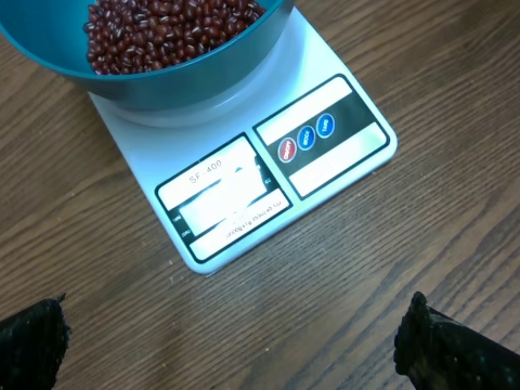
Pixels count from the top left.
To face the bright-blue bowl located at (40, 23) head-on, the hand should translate 4.4 inches left and 2.9 inches up.
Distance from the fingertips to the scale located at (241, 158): 5.4 inches.
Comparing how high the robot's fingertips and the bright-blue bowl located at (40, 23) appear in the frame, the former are lower.
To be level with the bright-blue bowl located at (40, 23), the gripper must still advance 5.8 inches.
